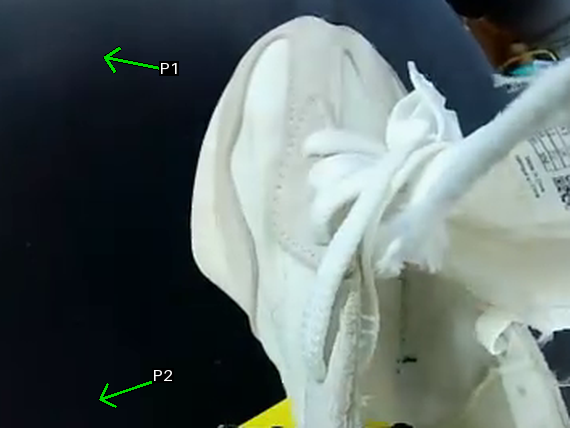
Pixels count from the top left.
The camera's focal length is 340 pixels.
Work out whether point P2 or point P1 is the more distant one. point P1
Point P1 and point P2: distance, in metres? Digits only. 0.229
